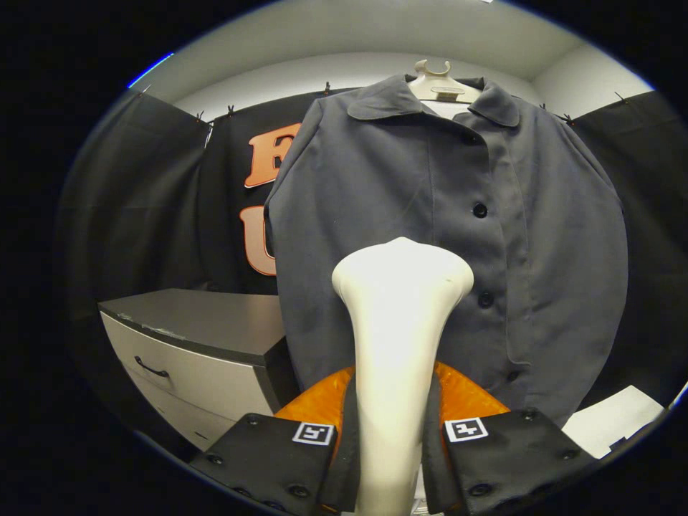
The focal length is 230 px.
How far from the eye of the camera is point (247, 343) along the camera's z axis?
24.3cm

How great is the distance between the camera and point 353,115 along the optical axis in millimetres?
242

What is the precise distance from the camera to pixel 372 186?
231mm

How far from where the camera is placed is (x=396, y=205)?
22.5 cm

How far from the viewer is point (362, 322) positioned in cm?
12.7

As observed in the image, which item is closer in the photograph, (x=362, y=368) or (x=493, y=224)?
(x=362, y=368)

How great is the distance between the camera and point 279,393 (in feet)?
0.73

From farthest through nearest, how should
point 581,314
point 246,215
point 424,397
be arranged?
1. point 246,215
2. point 581,314
3. point 424,397

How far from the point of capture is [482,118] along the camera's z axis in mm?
206

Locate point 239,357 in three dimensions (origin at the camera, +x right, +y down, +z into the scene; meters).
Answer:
(-0.123, 0.123, 0.223)

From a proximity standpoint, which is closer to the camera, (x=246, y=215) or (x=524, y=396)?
(x=524, y=396)

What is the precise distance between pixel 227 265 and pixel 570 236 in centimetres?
115.1

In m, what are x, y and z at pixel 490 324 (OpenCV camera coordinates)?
(0.140, 0.075, 0.187)

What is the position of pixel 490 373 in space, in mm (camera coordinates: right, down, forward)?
(142, 135, 175)

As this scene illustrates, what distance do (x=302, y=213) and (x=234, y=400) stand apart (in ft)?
0.95

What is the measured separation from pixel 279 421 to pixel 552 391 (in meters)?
0.30

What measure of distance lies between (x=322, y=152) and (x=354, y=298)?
201 mm

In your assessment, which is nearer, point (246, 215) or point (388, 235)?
point (388, 235)

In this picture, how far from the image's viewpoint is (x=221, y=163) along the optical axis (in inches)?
38.54

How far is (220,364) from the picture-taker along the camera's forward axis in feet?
0.76

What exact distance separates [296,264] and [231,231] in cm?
91.2

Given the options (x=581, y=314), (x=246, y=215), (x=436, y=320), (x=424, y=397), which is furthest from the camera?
(x=246, y=215)

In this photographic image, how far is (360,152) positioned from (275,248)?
5.83 inches
